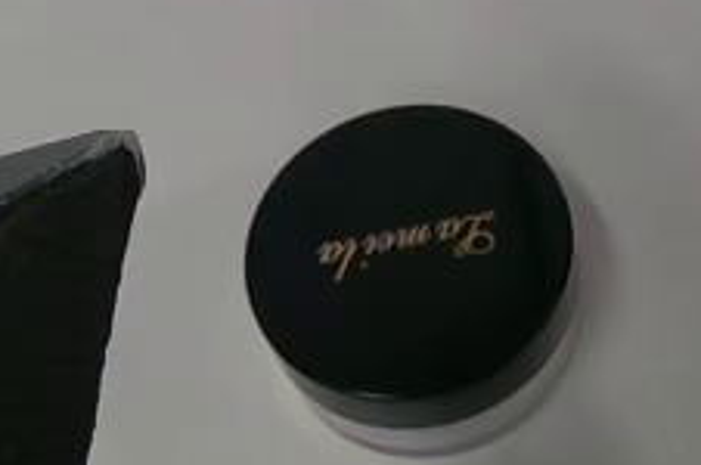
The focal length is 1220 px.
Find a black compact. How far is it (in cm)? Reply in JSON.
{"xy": [414, 243], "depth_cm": 18.8}
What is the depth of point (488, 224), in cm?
18.6
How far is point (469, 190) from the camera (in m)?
0.190
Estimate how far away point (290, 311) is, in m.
0.185
